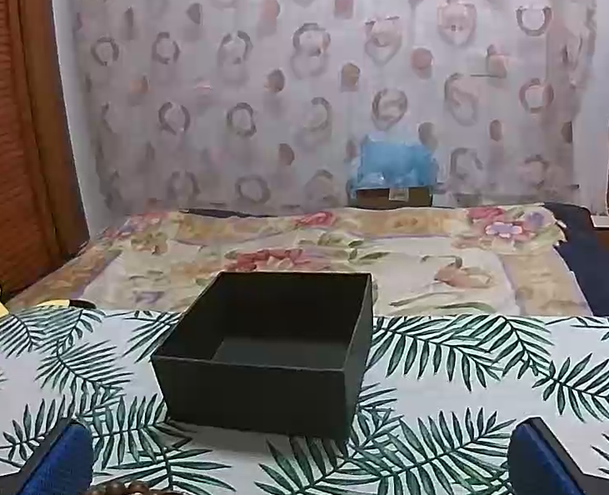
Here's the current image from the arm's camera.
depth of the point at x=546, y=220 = 137.1 cm
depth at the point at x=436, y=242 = 133.7 cm
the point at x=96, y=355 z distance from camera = 42.7 cm
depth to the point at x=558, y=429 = 28.7 cm
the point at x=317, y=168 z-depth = 224.4 cm
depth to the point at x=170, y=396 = 32.7 cm
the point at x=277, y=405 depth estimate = 30.6 cm
